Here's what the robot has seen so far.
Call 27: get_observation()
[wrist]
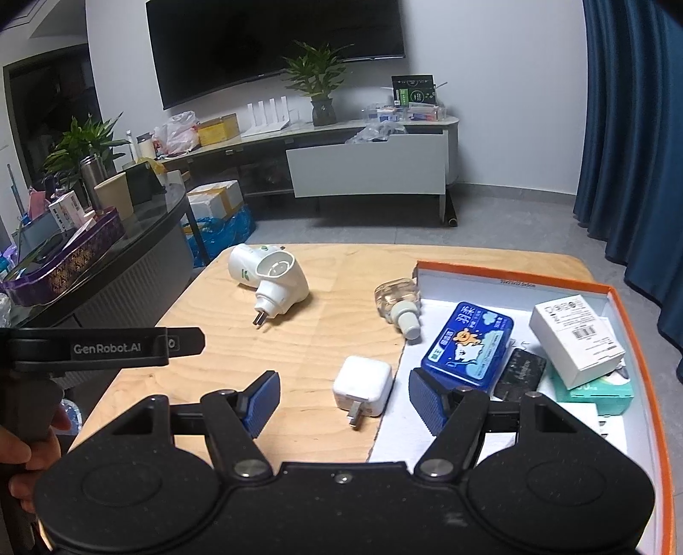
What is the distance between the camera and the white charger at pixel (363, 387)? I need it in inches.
9.0
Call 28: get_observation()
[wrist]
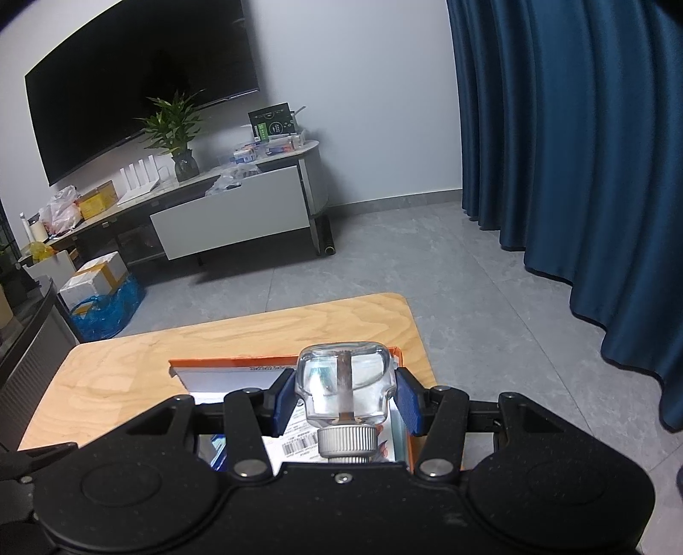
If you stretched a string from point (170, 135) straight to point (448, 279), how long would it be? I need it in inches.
47.5
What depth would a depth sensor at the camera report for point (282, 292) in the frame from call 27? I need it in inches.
12.8
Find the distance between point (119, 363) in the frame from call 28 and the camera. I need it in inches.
14.0
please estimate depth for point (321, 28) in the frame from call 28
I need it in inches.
38.9
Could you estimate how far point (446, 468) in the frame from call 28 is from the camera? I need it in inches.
2.2
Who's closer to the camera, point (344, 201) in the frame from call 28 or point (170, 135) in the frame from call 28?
point (170, 135) in the frame from call 28
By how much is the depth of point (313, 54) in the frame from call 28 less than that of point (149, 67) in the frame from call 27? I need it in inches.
6.7
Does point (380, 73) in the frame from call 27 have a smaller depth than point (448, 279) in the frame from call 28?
No.
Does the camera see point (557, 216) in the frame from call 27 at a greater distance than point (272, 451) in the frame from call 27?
Yes.
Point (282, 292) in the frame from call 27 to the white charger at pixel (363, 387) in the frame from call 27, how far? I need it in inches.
5.7
